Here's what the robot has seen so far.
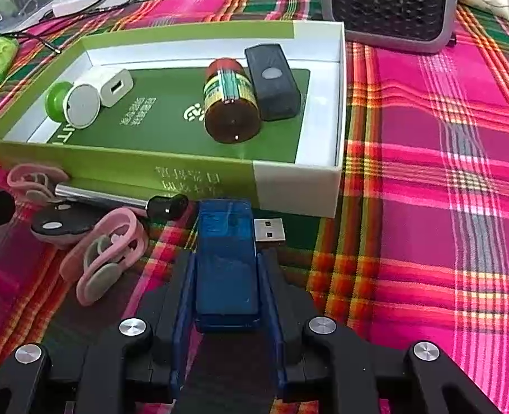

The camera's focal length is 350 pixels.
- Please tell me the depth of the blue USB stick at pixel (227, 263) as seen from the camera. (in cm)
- 11.8 centimetres
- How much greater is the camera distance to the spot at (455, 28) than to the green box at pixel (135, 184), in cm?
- 10.3 centimetres
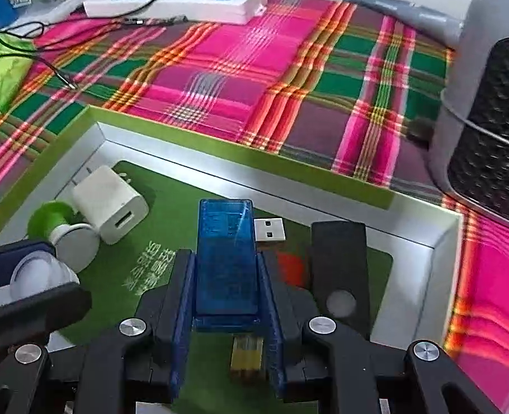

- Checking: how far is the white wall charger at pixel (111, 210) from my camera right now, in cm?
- 17.6 centimetres
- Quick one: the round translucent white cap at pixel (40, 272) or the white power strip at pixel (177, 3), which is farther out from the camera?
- the white power strip
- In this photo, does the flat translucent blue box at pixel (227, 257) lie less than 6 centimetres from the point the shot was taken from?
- no
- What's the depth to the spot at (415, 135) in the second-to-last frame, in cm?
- 19.1 centimetres
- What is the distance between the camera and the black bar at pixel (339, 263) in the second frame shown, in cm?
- 15.0 centimetres
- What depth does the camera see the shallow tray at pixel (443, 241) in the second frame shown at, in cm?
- 15.9 centimetres
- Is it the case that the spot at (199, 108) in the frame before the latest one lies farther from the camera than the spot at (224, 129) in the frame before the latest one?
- yes
